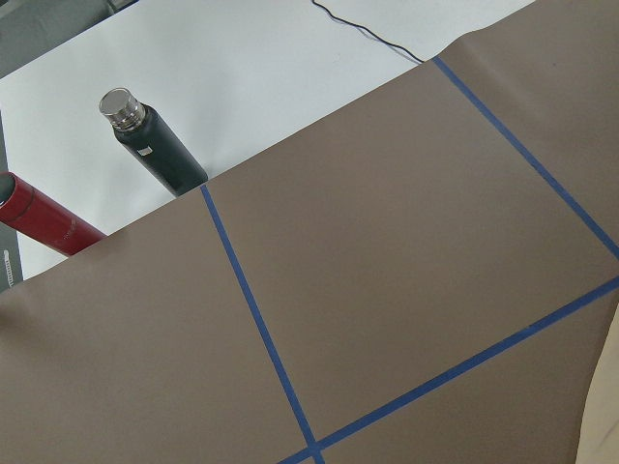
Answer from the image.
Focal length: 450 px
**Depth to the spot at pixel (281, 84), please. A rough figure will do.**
Around 87 cm.

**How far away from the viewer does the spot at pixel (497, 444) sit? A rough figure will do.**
It's roughly 45 cm from the lens.

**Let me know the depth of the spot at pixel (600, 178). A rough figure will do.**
Approximately 54 cm.

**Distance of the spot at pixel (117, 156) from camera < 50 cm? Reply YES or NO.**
NO

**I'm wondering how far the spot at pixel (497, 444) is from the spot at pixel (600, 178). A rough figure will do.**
Close to 34 cm.

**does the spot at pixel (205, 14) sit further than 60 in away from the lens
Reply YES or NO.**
NO

